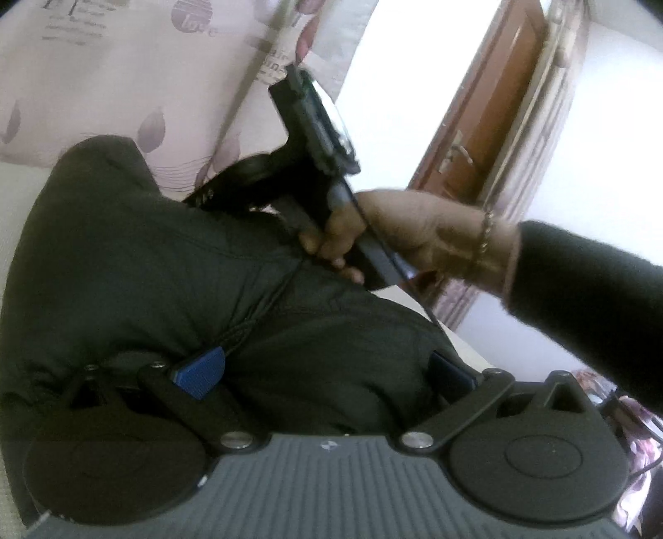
Would you say the spot at pixel x=361, y=122 is behind the spot at pixel x=586, y=223, depth-wise, from the camera's view? Return a boolean. Answer: false
So which is further, the spot at pixel x=166, y=107 or the spot at pixel x=540, y=128? Answer: the spot at pixel x=540, y=128
How far away does the spot at pixel x=297, y=30 sit from the point where this was shot? Answer: roughly 416 mm
Assess if the spot at pixel x=538, y=353 is at a larger distance from the camera than the spot at pixel x=264, y=95. Return a boolean. Answer: true
